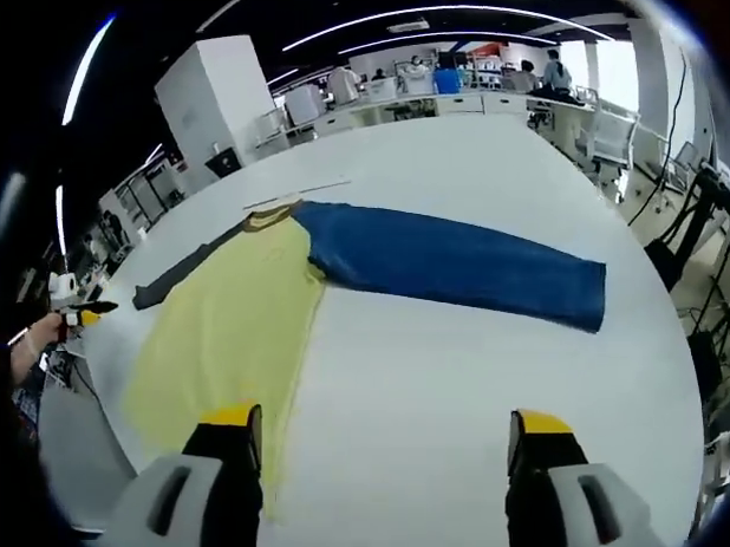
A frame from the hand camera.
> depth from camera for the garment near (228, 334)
~24.2 cm
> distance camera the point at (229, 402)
~17.9 cm
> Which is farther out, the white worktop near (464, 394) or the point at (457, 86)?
the point at (457, 86)
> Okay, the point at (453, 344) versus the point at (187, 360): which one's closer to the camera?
the point at (453, 344)
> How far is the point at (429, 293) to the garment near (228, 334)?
~21.6 cm
